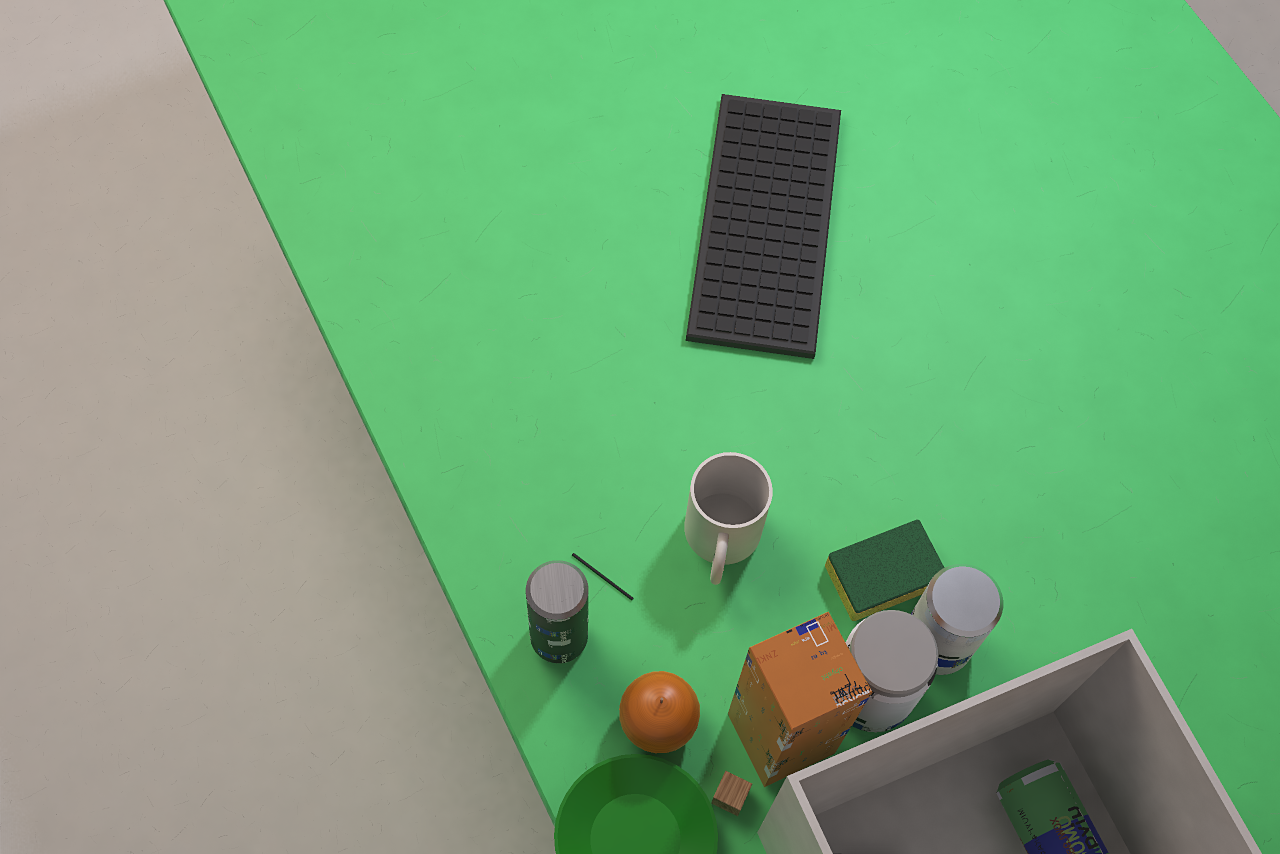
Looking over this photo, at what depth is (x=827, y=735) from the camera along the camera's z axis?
1296 mm

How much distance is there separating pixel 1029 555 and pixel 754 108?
558 mm

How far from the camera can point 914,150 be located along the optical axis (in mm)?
1681

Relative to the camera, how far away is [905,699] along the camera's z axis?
1315mm

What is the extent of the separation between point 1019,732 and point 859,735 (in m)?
0.145

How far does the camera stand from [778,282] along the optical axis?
5.214 ft

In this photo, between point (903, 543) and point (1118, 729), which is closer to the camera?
point (1118, 729)

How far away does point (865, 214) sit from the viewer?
64.73 inches

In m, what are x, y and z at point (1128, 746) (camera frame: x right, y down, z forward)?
(0.404, 0.264, 1.294)

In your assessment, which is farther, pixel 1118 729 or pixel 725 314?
pixel 725 314

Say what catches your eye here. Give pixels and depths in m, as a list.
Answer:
- keyboard [765,227]: 1.617 m
- jar [892,666]: 1.308 m

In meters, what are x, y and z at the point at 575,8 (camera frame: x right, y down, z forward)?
(-0.072, -0.467, 1.748)

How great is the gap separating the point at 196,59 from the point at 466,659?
0.847 metres

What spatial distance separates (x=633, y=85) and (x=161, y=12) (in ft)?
3.824

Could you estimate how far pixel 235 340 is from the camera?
228.2 cm

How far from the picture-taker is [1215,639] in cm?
145.7

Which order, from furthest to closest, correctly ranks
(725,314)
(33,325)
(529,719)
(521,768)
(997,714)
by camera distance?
1. (33,325)
2. (521,768)
3. (725,314)
4. (529,719)
5. (997,714)

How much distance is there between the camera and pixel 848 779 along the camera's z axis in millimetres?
1265
